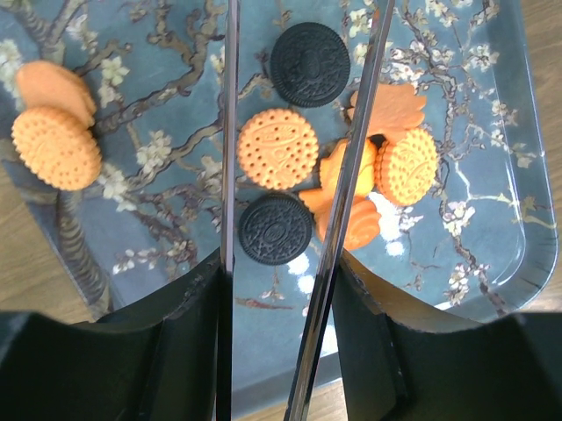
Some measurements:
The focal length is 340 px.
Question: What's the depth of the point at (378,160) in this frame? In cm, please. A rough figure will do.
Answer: 20cm

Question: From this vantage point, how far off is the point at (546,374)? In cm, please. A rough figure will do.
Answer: 3cm

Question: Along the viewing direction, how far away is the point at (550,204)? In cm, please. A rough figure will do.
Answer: 23cm

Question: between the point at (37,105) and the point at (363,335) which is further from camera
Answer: The point at (37,105)

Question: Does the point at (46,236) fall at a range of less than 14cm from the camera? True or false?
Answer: False

